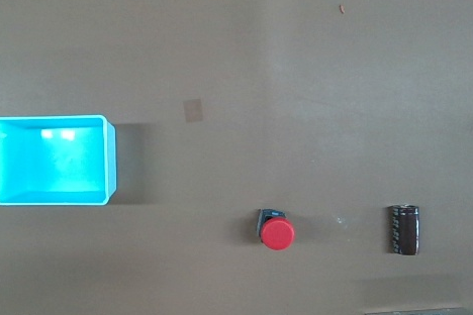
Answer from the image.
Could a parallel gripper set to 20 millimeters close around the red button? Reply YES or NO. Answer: NO.
